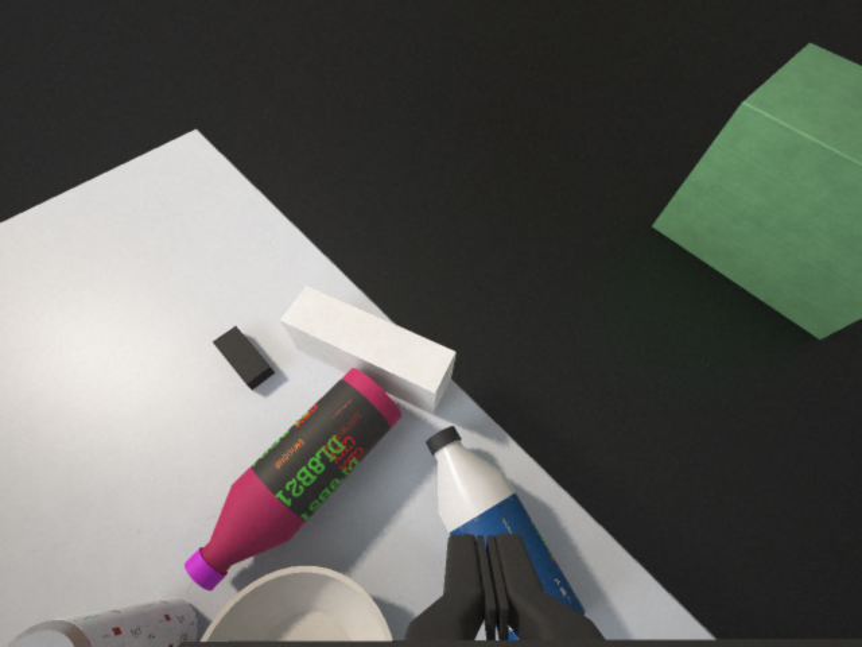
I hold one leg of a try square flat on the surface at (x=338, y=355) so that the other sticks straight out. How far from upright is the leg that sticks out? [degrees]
89

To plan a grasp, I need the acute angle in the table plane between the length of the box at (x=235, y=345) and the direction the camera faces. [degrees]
47

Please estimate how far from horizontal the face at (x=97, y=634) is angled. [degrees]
90

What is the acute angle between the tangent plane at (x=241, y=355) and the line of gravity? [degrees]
90

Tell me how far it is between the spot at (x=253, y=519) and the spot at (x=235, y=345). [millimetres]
183

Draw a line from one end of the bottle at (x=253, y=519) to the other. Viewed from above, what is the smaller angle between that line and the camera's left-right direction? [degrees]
49

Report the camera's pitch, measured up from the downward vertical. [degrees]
28

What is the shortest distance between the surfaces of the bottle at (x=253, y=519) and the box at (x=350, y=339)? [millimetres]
5

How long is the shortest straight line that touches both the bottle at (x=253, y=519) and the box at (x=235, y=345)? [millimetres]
71

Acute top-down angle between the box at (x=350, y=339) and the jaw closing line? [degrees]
26

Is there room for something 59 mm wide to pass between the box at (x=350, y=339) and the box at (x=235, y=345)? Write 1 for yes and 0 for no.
0

